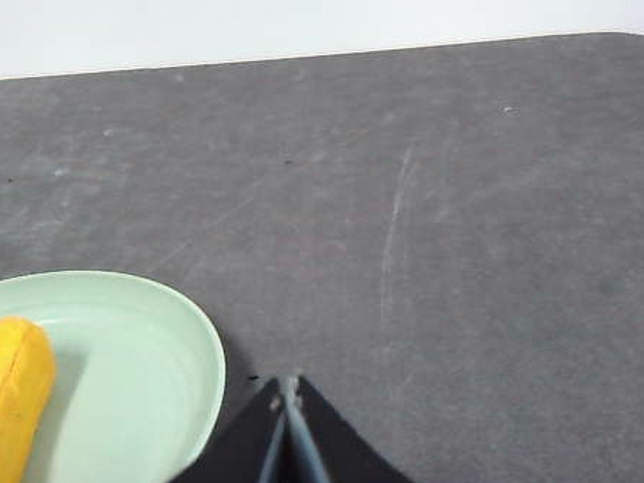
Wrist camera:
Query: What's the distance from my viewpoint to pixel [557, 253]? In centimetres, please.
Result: around 38.8 cm
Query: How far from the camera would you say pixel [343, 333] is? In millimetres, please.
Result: around 338 mm
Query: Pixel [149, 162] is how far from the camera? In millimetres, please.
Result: around 541 mm
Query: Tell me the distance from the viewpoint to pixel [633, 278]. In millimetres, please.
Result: around 364 mm
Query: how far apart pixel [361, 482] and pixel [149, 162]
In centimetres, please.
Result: around 48.7 cm
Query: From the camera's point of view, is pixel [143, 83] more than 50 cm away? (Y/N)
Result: Y
